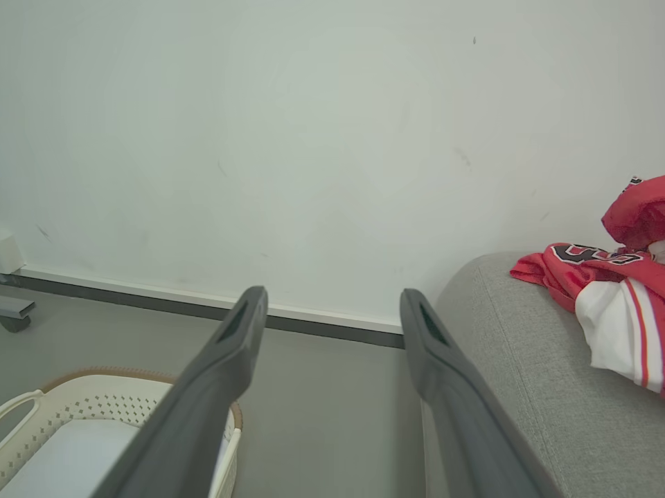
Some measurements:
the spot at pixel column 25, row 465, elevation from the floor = 10.0 cm
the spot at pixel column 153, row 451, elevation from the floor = 49.4 cm
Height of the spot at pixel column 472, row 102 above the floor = 51.4 cm
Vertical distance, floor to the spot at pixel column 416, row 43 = 58.4 cm
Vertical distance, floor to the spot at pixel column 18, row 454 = 11.5 cm
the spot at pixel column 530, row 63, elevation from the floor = 57.1 cm
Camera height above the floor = 55.3 cm
